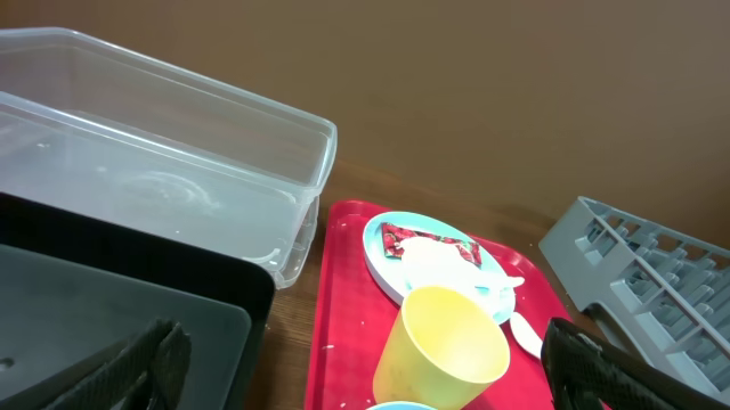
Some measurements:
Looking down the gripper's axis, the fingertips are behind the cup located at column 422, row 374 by 8.3 cm.
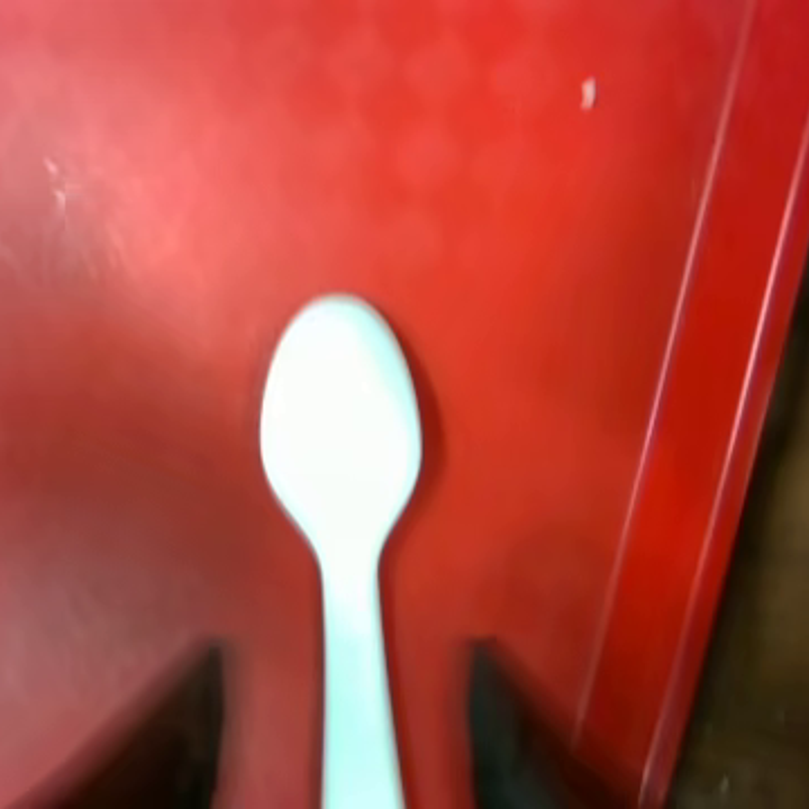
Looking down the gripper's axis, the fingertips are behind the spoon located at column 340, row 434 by 6.3 cm.
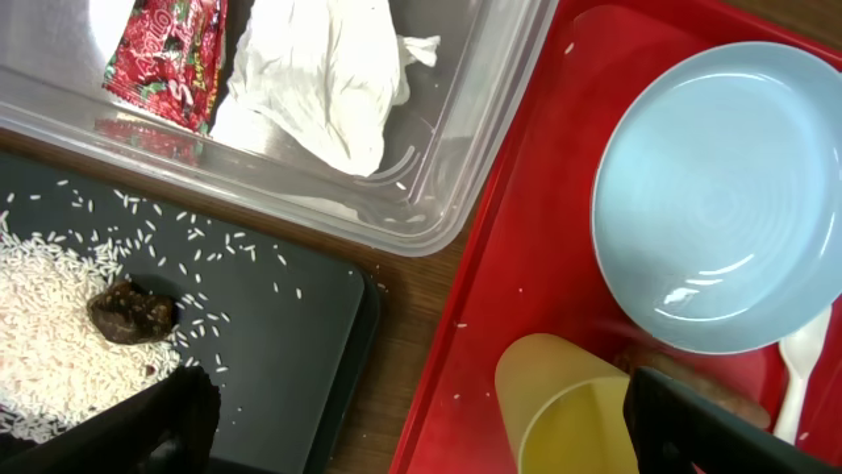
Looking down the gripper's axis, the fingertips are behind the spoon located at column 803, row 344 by 15.3 cm.
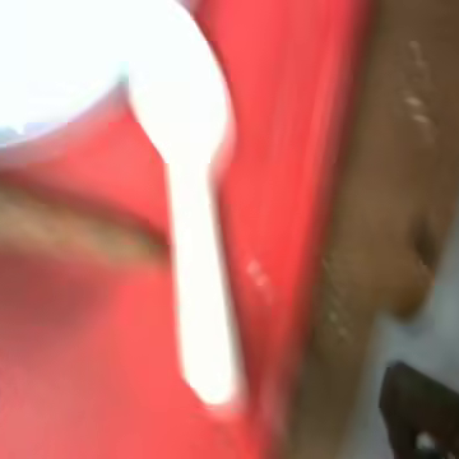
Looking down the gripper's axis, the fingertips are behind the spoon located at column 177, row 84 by 10.2 cm.
